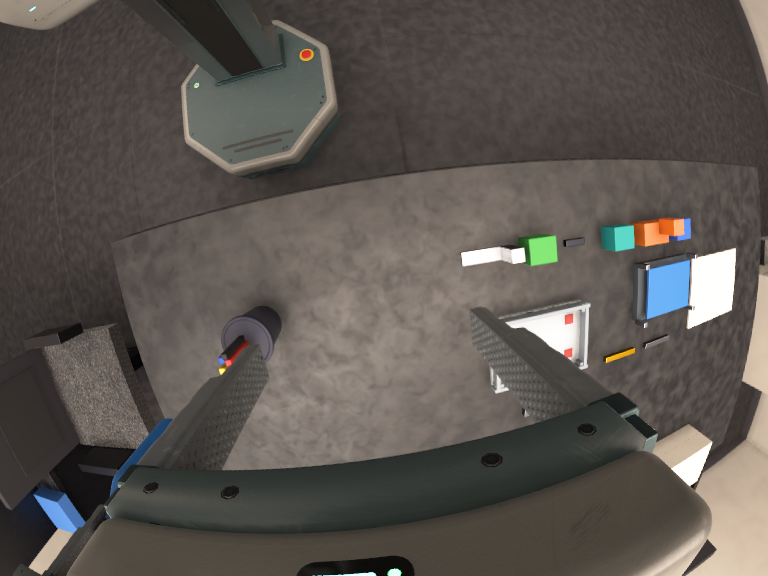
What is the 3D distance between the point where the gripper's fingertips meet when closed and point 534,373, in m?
0.110

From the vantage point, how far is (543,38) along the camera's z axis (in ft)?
3.917

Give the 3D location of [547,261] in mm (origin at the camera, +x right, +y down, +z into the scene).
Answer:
(304, -49, 592)

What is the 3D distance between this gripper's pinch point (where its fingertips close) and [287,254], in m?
0.450

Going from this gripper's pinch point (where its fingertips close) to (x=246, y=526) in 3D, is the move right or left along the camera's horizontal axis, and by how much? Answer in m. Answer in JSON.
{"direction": "left", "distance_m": 0.017}

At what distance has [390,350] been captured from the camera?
0.662m

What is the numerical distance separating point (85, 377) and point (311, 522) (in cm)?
135.9

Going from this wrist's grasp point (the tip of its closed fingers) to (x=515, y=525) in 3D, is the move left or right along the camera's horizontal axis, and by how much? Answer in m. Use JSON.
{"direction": "right", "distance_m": 0.033}

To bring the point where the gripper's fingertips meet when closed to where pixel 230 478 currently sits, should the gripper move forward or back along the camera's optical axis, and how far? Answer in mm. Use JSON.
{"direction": "back", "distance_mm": 137}

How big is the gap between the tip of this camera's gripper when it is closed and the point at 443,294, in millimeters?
457

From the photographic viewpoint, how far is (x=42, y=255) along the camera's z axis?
1.244 m

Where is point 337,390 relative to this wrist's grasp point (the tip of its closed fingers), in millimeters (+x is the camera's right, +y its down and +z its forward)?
(-84, 172, 468)

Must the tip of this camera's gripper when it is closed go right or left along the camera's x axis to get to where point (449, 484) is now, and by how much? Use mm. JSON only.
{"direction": "right", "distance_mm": 24}

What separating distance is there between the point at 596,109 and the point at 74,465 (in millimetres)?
2777

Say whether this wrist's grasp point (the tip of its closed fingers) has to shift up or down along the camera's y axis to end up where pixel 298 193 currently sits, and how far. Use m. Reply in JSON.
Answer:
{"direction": "up", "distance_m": 0.204}

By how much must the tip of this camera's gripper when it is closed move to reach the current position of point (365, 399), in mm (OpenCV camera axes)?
(-27, 193, 476)

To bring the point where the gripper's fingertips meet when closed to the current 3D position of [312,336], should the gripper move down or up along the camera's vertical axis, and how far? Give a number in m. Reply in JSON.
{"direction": "down", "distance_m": 0.058}

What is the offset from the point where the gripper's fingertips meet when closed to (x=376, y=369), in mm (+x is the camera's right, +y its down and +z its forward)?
(-4, 126, 463)

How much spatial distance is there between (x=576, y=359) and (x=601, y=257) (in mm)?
231

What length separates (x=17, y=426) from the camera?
0.622 m
